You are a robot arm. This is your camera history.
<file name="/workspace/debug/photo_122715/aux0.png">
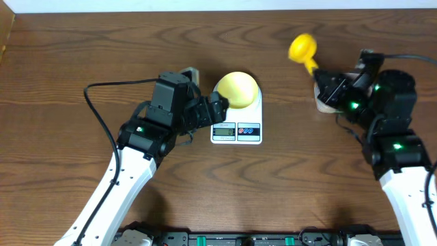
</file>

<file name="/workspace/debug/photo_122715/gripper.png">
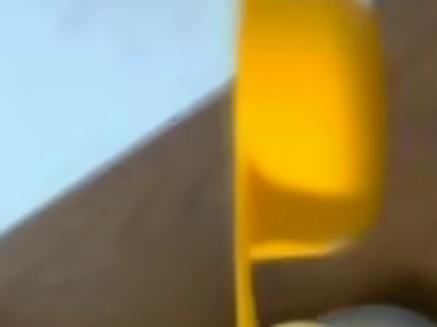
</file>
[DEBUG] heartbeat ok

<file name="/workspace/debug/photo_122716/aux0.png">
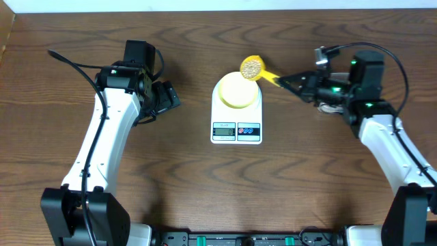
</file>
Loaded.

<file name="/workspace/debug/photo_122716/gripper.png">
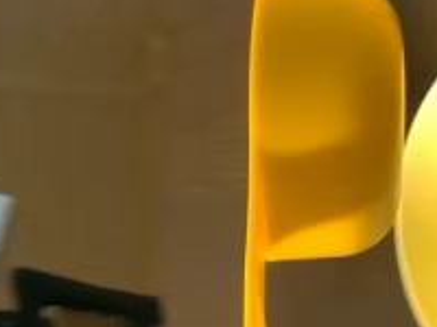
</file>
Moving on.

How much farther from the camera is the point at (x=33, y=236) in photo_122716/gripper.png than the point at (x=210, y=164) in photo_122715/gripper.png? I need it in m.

0.327 metres.

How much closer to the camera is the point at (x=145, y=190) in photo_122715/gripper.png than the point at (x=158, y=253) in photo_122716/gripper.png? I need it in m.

0.286 metres.

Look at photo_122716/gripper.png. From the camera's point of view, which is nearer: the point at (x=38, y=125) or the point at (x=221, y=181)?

The point at (x=221, y=181).

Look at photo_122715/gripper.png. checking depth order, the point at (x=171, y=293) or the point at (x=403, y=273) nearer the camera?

The point at (x=403, y=273).

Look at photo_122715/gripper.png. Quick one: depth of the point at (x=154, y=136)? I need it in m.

Approximately 0.712 metres.

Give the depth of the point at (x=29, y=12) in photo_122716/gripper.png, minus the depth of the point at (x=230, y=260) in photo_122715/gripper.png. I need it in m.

0.408 metres.

